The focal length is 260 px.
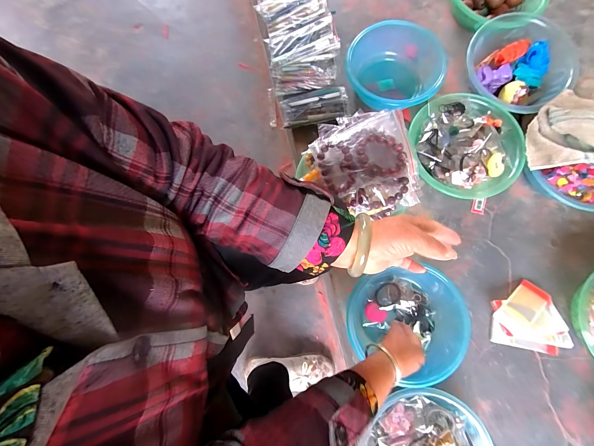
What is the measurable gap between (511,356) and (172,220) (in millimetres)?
696

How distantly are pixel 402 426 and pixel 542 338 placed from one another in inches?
13.25

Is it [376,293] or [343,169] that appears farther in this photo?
[376,293]

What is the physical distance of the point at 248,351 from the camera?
74.2 centimetres

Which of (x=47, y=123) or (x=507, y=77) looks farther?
(x=507, y=77)

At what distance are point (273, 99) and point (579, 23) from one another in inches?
34.00

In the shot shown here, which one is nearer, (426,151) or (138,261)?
(138,261)

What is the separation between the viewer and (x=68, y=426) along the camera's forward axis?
143 millimetres

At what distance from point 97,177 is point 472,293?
685 mm

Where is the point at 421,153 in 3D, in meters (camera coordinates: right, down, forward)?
(0.269, -0.150, 0.570)

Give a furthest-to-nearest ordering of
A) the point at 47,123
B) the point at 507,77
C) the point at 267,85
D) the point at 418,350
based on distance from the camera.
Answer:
the point at 267,85 → the point at 507,77 → the point at 418,350 → the point at 47,123

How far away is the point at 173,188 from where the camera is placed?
26.1cm

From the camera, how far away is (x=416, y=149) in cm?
57.2

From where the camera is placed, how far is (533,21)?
0.614 m

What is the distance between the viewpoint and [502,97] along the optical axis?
0.618 meters

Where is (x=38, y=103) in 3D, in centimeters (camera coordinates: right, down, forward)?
(-15.1, -7.0, 15.4)

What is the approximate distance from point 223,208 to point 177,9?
3.686 feet

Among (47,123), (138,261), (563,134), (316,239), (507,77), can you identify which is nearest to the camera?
(47,123)

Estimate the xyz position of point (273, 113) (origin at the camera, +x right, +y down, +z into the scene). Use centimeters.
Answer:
(-8.0, -36.5, 87.8)

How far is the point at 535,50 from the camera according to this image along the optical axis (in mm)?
607

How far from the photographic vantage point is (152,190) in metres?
0.241

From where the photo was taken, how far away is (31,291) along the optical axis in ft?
0.419

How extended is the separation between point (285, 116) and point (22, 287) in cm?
61.6
